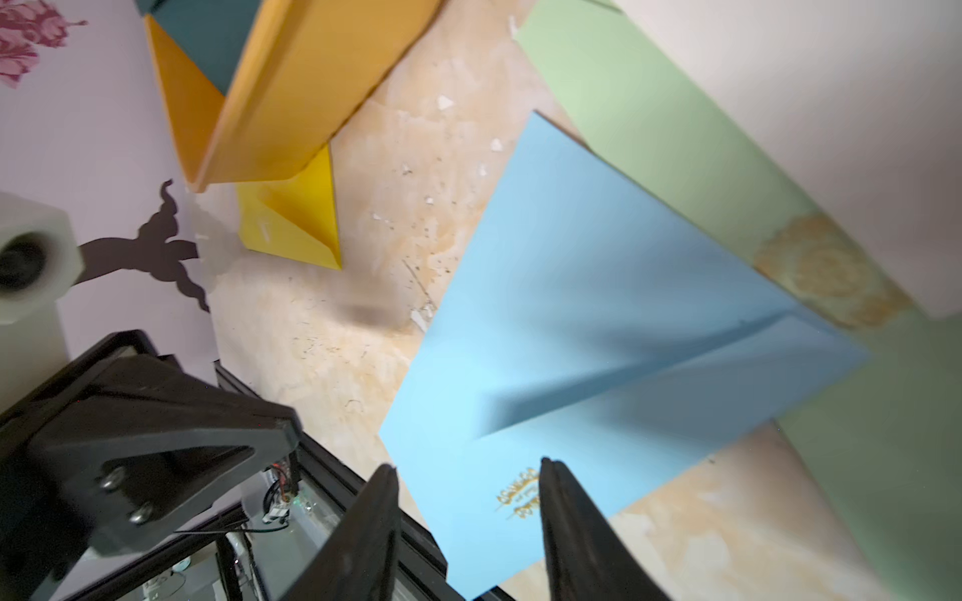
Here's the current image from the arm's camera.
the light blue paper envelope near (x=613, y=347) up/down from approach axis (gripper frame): Up by 1.8cm.
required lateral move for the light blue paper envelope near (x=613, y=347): Right.
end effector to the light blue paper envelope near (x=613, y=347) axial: 3.6cm.
